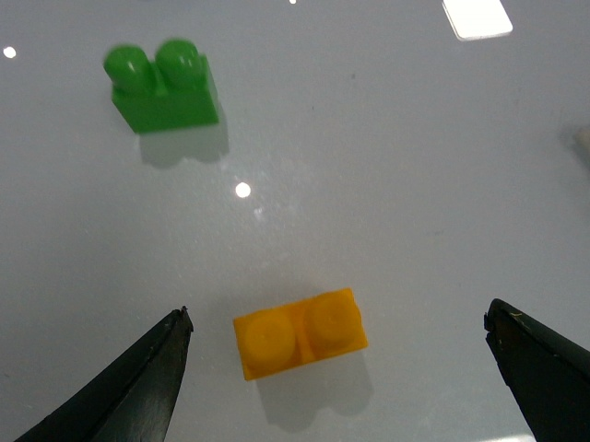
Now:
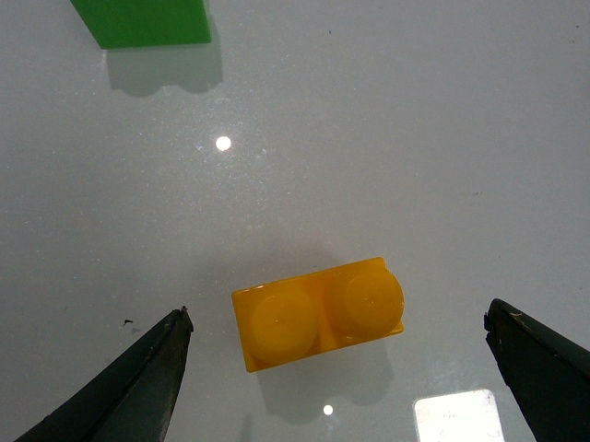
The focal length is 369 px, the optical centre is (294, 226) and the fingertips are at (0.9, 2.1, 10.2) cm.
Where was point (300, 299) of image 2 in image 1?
[281, 320]
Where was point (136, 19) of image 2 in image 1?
[162, 112]
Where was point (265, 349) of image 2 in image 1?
[256, 359]
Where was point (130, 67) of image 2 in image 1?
[157, 146]
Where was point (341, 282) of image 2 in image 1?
[313, 307]
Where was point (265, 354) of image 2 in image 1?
[256, 363]
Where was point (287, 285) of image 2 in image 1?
[273, 311]
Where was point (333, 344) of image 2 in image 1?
[311, 357]
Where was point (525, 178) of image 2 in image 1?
[480, 218]
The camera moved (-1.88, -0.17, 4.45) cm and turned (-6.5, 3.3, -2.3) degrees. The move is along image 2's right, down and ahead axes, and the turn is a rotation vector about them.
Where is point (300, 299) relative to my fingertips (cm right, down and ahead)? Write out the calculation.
In image 1: (281, 320)
Lens distortion: small
With the camera's turn undone = (281, 320) rotated by (6.5, -3.3, 2.3) degrees = (257, 276)
Parallax in x = 257 − 300 = -43 px
Pixels from centre = 257 − 294 = -37 px
Depth = (focal length × move right − pixels from centre × move ahead) ÷ parallax = (369 × (-1.88) − (-37) × 4.45) ÷ (-43) = (-693.72 − (-164.65)) ÷ (-43) = -529.07 ÷ (-43) = 12.3 cm
Right of the camera = (x − centre x) × depth ÷ focal length = (300 − 294) × 12.3 ÷ 369 = 0.2 cm
Down from the camera = (y − centre y) × depth ÷ focal length = (299 − 226) × 12.3 ÷ 369 = 2.4 cm
Offset = (right, down, depth) − fingertips = (0.2, 2.4, 12.3) − (0.9, 2.1, 10.2) = (-0.7, 0.3, 2.1) cm
Would the fingertips close on that exact spot? no
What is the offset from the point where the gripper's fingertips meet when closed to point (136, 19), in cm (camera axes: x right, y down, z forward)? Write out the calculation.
In image 1: (162, 112)
Lens distortion: small
With the camera's turn undone = (162, 112) rotated by (6.5, -3.3, 2.3) degrees = (137, 55)
Parallax in y = 55 − 19 = 36 px
Pixels from centre = 55 − 226 = -171 px
Depth = (focal length × move down − pixels from centre × move ahead) ÷ parallax = (369 × (-0.17) − (-171) × 4.45) ÷ 36 = (-62.73 − (-760.95)) ÷ 36 = 698.22 ÷ 36 = 19.4 cm
Right of the camera = (x − centre x) × depth ÷ focal length = (136 − 294) × 19.4 ÷ 369 = -8.3 cm
Down from the camera = (y − centre y) × depth ÷ focal length = (19 − 226) × 19.4 ÷ 369 = -10.9 cm
Offset = (right, down, depth) − fingertips = (-8.3, -10.9, 19.4) − (0.9, 2.1, 10.2) = (-9.2, -13.0, 9.2) cm
Would the fingertips close on that exact spot? no
